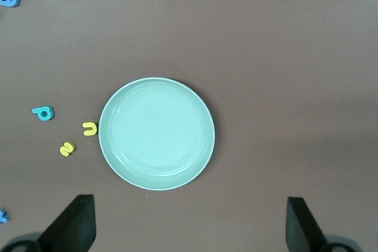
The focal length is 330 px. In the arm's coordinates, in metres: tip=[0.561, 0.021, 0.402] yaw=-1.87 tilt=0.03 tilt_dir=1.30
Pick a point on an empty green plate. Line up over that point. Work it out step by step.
Empty green plate: at (156, 133)
Where the gripper would land: (213, 93)
Error right in the picture ≈ -0.099 m
Error up in the picture ≈ -0.070 m
Picture right, in the arm's axes = (cos(yaw), sin(yaw)) = (cos(-1.87), sin(-1.87)) = (-0.295, -0.956)
Picture up, in the arm's axes = (-sin(yaw), cos(yaw)) = (0.956, -0.295)
Move = error right · picture right + error up · picture up = -0.099 · (-0.295, -0.956) + (-0.070) · (0.956, -0.295) = (-0.038, 0.115) m
Target = tip + move = (0.561, 0.021) + (-0.038, 0.115) = (0.523, 0.136) m
Length of the move = √((-0.038)² + 0.115²) = 0.121 m
Already lined up (within 0.02 m)? 0.121 ≥ 0.02, so no
